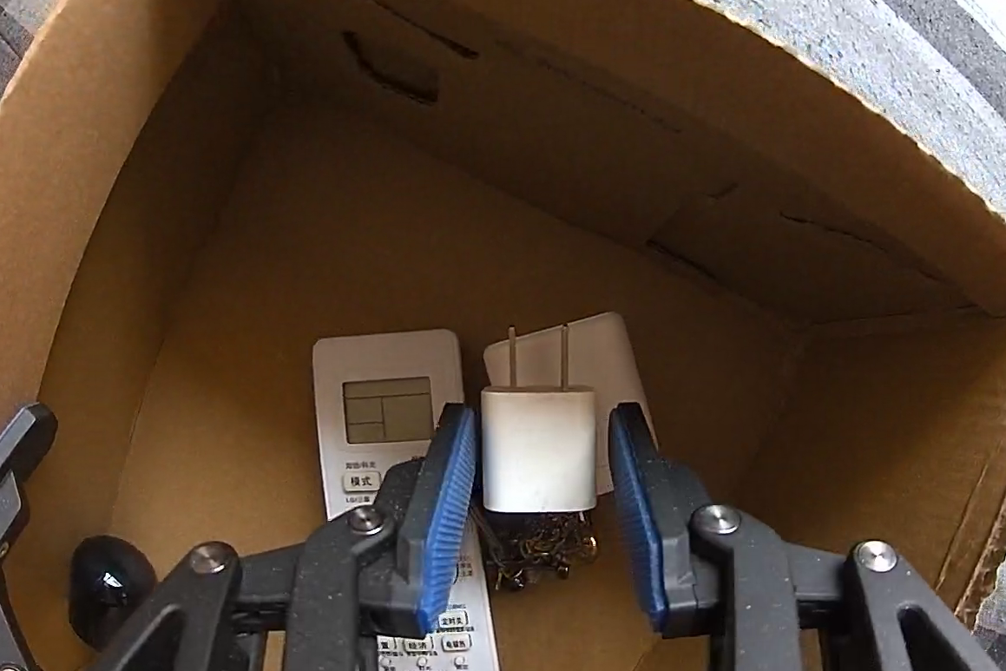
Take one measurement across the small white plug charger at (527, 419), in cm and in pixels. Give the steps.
Actual span ≈ 2.6 cm
Endpoints: (482, 419), (595, 419)
Span in pixels = 595 - 482 = 113 px
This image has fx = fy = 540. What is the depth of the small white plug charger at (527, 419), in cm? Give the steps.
Distance from the camera = focal length · actual span / span in pixels = 540 · 2.6 / 113 = 12.4 cm
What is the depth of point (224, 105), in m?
0.137
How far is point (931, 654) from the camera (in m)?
0.045
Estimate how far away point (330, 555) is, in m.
0.068
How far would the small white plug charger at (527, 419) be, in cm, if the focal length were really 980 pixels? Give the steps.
Distance from the camera = focal length · actual span / span in pixels = 980 · 2.6 / 113 = 22.5 cm
